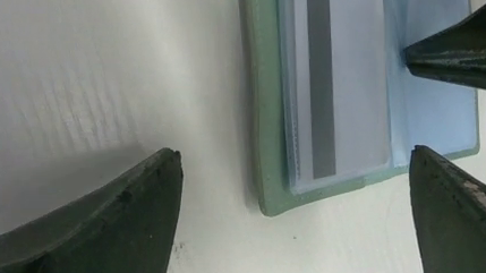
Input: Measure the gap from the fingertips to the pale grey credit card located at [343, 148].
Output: Approximately 5.5 centimeters
